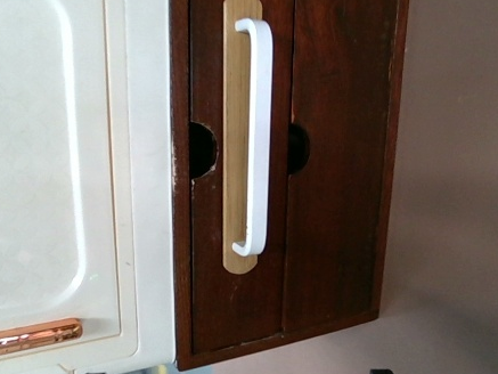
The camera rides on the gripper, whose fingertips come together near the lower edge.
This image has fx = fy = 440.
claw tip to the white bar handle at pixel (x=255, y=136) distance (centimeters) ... 17.2
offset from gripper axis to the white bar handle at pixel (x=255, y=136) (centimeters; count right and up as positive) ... (0.4, 8.2)
